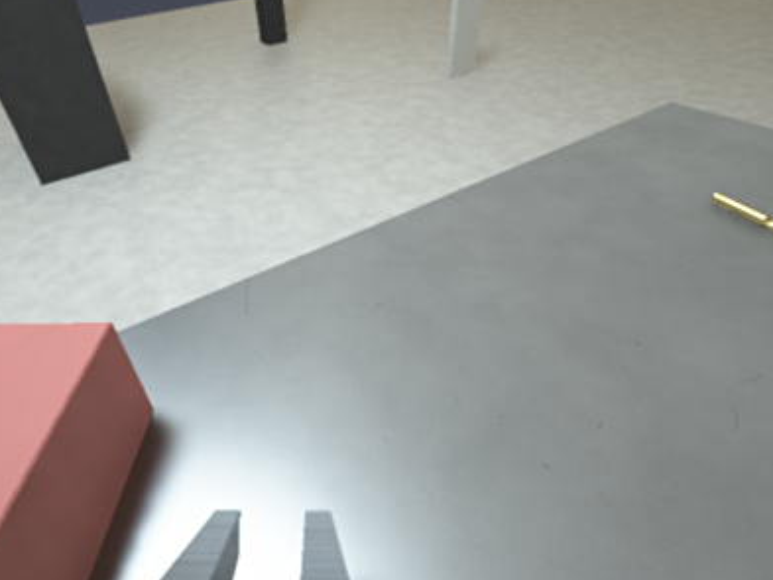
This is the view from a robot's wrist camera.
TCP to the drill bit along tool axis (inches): 4
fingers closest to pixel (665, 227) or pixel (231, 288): pixel (231, 288)
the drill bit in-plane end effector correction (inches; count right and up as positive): 9, 3
